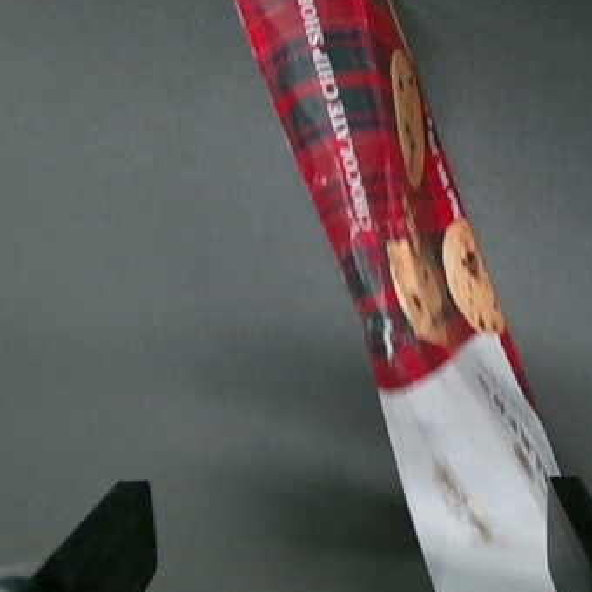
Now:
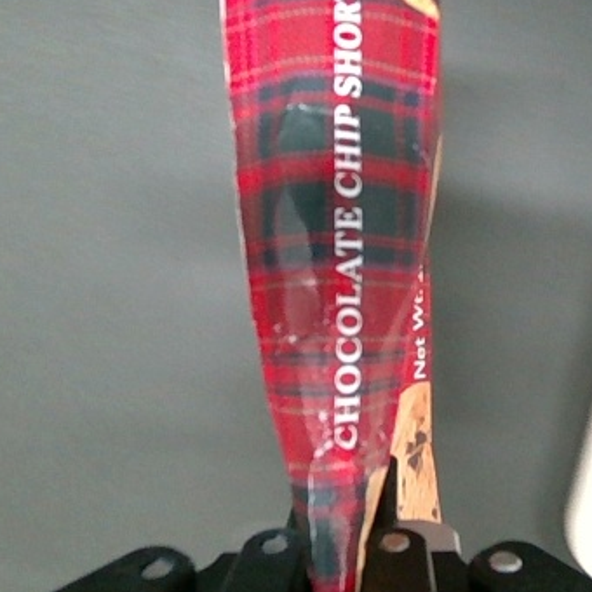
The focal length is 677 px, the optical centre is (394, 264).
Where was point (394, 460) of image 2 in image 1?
moved
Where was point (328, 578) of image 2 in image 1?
on the gripper
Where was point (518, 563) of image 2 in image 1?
on the gripper
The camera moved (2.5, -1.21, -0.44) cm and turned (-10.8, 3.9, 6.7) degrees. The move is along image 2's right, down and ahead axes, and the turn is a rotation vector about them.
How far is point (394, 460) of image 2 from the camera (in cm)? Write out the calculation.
Same point in image 1: it moved, so can't triangulate
Estimated depth ≈ 13.3 cm
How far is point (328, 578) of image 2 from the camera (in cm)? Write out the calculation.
Same point in image 1: it moves with the camera, so can't triangulate
Estimated depth ≈ 10.0 cm
